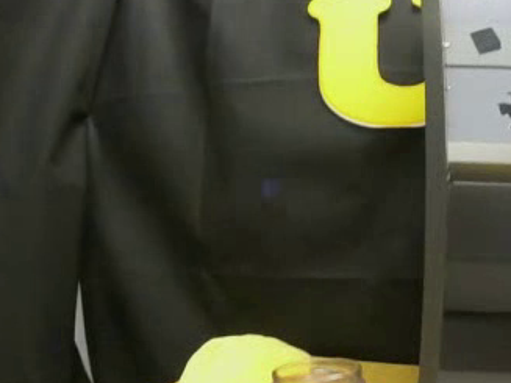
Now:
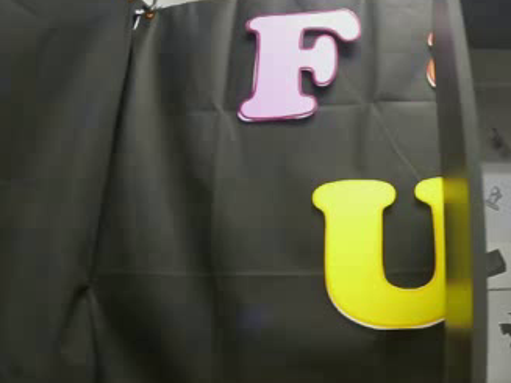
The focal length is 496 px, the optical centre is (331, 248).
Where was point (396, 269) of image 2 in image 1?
[392, 69]
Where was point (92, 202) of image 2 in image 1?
[97, 42]
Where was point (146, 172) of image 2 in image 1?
[149, 9]
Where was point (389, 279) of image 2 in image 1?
[385, 78]
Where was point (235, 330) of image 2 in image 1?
[226, 142]
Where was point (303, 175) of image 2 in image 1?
out of view
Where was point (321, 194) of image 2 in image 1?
[316, 4]
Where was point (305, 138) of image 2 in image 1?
out of view
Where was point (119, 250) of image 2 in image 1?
[120, 82]
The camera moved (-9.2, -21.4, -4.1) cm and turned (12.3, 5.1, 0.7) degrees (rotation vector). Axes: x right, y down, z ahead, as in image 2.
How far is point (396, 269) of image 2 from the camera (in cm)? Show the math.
Match in image 1: (392, 69)
Lens distortion: too large to triangulate
Depth ~ 93.5 cm
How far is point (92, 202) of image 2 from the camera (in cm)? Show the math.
Match in image 1: (97, 42)
Lens distortion: too large to triangulate
Depth ~ 112.2 cm
